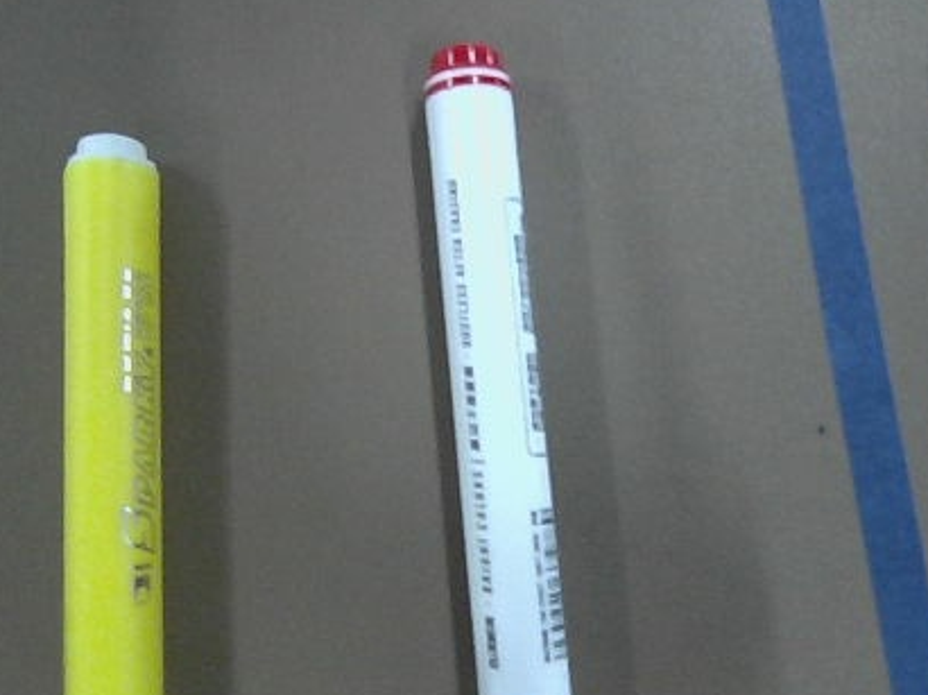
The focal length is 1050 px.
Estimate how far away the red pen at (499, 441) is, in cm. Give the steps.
True span ≈ 1.5 cm
Edges: (457, 445), (547, 438)
Span in the image = √((547 − 457)² + (445 − 438)²) = 90 px
Depth = focal length × true span ÷ span in the image = 1050 × 1.5 ÷ 90 = 17.5 cm
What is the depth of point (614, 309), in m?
0.191
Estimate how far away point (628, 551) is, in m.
0.184
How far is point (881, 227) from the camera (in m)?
0.195
